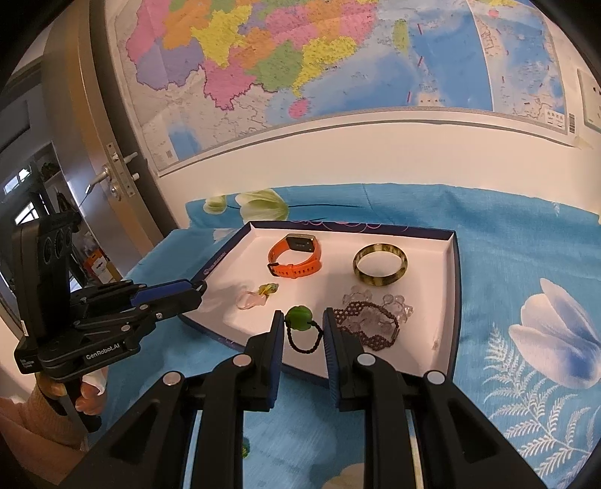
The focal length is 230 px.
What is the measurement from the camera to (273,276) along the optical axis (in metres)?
0.286

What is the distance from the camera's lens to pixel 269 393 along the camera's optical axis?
0.066m

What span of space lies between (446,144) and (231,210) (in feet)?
1.377

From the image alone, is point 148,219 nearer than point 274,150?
No

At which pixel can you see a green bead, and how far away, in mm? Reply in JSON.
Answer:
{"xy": [299, 318], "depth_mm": 123}

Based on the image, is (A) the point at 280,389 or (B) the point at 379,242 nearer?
(A) the point at 280,389

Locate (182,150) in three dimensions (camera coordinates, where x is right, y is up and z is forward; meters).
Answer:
(-0.286, 0.262, 0.454)

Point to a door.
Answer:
(94, 151)

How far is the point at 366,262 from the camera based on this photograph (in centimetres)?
25.9

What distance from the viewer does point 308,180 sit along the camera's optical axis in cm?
37.1

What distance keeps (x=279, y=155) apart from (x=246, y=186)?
11.0 cm

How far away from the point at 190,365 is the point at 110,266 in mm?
2868

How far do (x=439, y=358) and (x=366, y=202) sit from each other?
0.780 ft

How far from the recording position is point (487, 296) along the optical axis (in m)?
0.172

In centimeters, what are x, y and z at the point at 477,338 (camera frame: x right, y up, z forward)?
(15.1, -6.8, 14.8)

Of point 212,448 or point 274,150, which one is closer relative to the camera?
point 212,448

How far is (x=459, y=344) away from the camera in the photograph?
152 mm

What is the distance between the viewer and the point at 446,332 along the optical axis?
0.163 m

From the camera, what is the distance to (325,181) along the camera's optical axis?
0.359 metres
